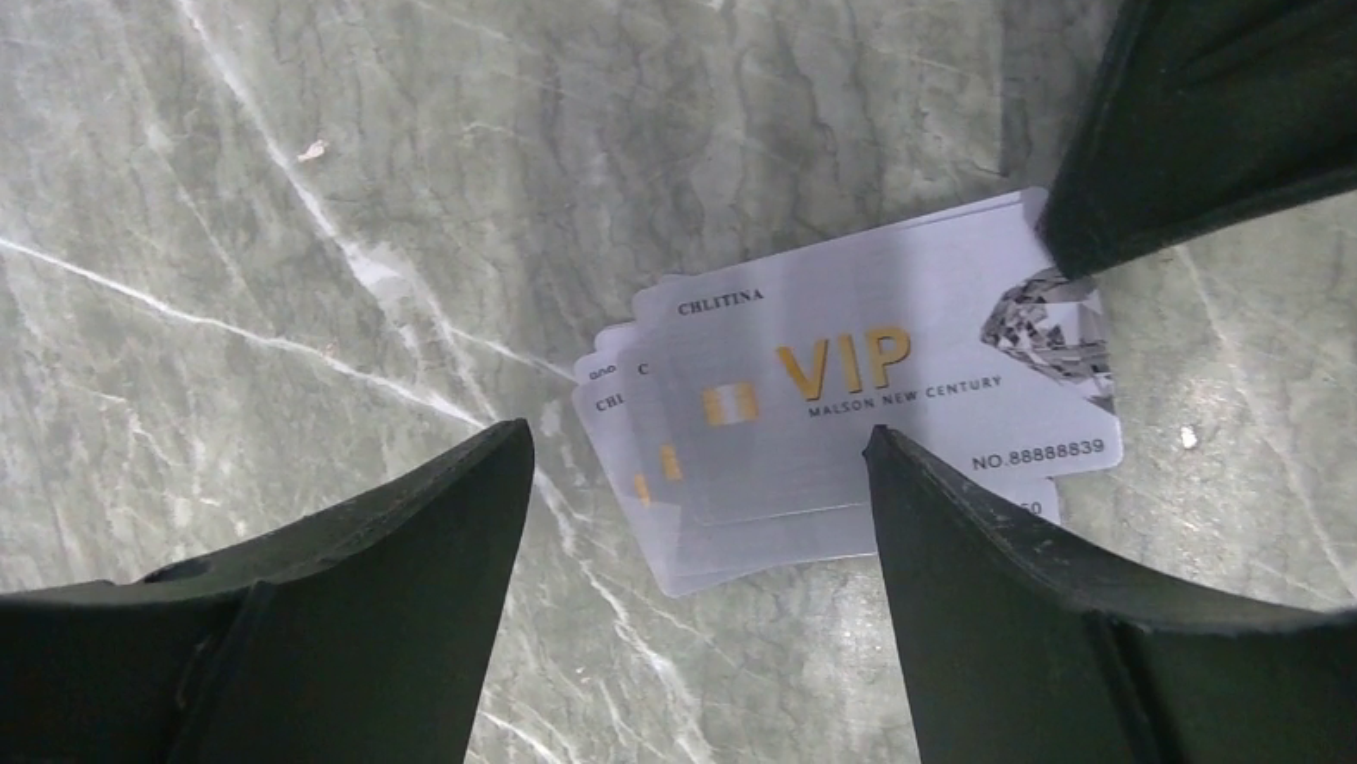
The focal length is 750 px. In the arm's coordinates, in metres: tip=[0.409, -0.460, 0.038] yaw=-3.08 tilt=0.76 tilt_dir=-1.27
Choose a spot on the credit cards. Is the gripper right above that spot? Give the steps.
Credit cards: pixel (828, 419)
Where the gripper would land: (714, 426)
Offset right in the image ≈ 0.024 m
Offset up in the image ≈ 0.003 m
Image right, in the arm's axes = (cos(yaw), sin(yaw)) = (cos(-3.08), sin(-3.08)) = (-0.998, -0.062)
Image up, in the arm's axes = (-sin(yaw), cos(yaw)) = (0.062, -0.998)
Move = offset right × image right + offset up × image up = 0.024 × (-0.998, -0.062) + 0.003 × (0.062, -0.998) = (-0.024, -0.004) m
New position = tip + move = (0.409, -0.460) + (-0.024, -0.004) = (0.385, -0.464) m
Distance to move = √((-0.024)² + (-0.004)²) = 0.024 m
Lined up (within 0.02 m)? 0.024 ≥ 0.02, so no
